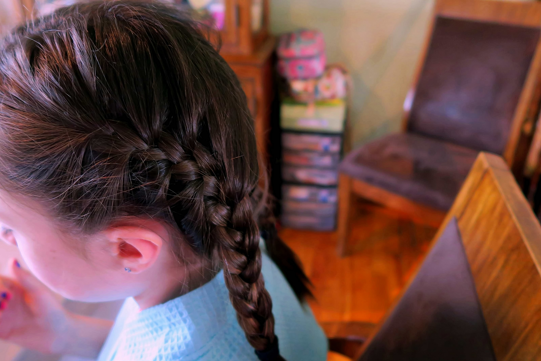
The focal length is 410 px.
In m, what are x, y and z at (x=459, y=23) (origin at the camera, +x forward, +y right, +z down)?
(1.67, 0.77, -0.64)

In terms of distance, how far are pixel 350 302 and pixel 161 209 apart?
137cm

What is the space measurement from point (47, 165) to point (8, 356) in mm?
384

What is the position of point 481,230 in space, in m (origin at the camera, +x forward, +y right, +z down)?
(0.51, 0.27, 0.06)

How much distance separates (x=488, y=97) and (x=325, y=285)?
1019 millimetres

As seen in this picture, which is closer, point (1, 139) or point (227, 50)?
point (1, 139)

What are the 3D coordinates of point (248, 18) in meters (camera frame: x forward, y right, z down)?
(1.56, -0.08, -0.61)

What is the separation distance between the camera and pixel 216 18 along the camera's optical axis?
158 cm

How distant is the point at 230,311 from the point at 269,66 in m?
1.43

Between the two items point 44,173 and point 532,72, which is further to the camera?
point 532,72

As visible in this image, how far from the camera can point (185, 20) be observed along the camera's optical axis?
0.50 meters

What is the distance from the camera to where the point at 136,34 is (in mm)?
411

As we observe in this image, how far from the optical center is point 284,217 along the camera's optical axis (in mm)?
2030

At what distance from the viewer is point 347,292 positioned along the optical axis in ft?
5.58

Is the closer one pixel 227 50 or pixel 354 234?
pixel 227 50

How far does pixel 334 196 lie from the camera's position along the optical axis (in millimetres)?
1918

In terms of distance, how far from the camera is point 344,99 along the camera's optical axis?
5.94ft

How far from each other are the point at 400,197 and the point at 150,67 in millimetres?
1266

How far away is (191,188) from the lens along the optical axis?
424mm

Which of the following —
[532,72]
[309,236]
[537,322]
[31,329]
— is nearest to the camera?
[537,322]

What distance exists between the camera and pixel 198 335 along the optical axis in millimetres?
475

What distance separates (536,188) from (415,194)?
576 millimetres

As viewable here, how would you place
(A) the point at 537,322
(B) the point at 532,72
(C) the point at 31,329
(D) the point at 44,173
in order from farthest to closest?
(B) the point at 532,72, (C) the point at 31,329, (D) the point at 44,173, (A) the point at 537,322
